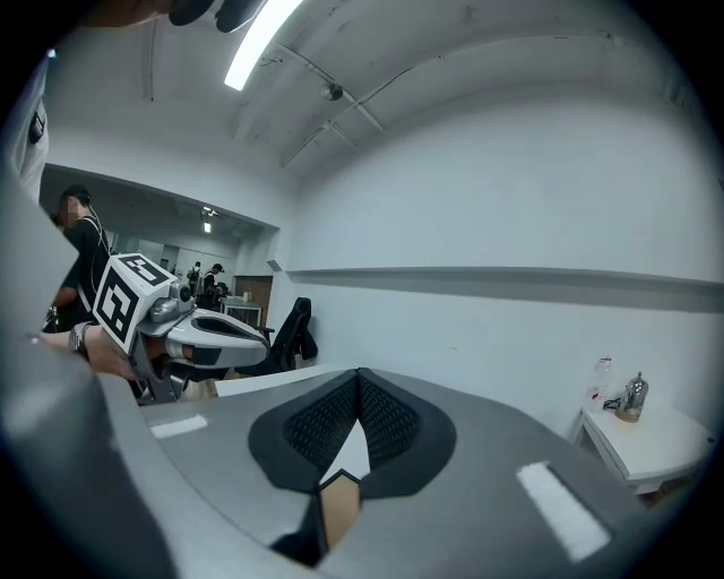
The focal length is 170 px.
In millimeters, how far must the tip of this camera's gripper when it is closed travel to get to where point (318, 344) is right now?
1778

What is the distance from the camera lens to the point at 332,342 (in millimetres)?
1602

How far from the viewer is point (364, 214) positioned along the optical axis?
1.390m

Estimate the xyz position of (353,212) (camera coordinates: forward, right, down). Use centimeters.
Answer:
(148.7, -8.0, -68.6)

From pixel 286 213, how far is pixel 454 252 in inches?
91.69

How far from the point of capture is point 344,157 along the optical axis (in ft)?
5.685

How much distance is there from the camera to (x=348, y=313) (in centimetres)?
149.5

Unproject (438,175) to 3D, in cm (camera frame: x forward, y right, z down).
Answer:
(98.9, 51.6, -75.7)

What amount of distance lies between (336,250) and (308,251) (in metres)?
0.520

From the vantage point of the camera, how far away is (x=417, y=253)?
1.033m

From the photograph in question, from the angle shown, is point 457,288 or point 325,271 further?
point 325,271

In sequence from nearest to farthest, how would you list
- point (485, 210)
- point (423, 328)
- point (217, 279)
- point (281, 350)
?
point (485, 210) → point (423, 328) → point (281, 350) → point (217, 279)

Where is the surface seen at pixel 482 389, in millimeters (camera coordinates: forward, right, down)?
(756, 670, 572)

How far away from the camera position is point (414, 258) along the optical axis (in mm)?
1043

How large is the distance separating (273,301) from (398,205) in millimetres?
2157

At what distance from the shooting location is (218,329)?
0.172 m

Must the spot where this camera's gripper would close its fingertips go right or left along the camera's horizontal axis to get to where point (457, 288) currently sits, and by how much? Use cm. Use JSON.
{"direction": "right", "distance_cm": 57.3}

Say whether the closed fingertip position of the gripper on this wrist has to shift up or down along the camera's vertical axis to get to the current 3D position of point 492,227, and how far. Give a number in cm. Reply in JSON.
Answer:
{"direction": "up", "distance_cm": 37.0}

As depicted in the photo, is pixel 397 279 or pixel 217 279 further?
pixel 217 279

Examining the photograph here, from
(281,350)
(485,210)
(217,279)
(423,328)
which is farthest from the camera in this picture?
(217,279)

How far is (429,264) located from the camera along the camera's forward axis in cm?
97.9

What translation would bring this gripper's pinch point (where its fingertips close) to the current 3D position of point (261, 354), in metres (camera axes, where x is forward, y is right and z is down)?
(0.053, -0.099, 0.018)

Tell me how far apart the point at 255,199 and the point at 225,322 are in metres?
2.529

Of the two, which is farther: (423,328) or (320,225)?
(320,225)

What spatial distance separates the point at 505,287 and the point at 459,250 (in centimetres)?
32.4

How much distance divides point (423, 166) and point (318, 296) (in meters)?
1.554

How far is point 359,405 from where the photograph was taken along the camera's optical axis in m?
0.095
